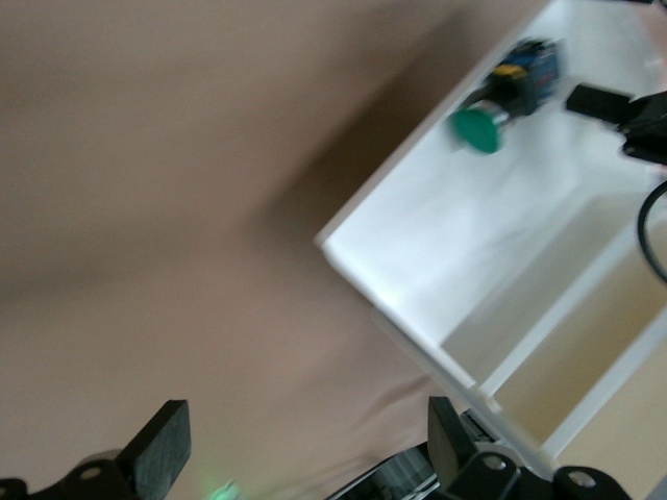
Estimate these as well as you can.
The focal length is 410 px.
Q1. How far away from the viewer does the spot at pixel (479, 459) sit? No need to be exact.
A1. around 106 millimetres

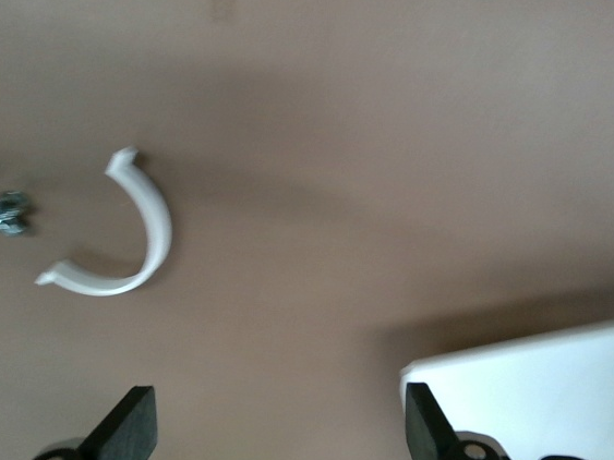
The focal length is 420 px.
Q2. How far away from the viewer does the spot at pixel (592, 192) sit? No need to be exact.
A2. around 392 millimetres

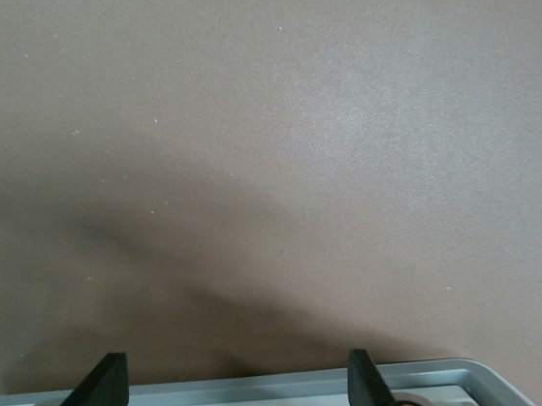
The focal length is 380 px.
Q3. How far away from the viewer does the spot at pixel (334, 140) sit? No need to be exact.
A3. around 185 millimetres

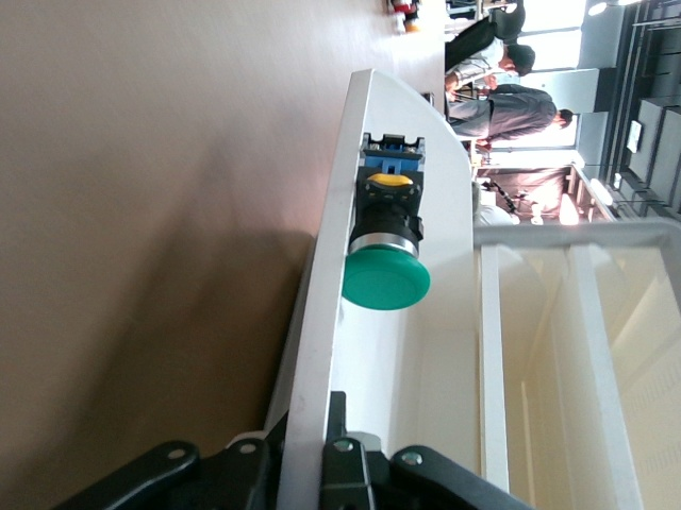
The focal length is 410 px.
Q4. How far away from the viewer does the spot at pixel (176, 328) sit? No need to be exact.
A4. around 208 millimetres

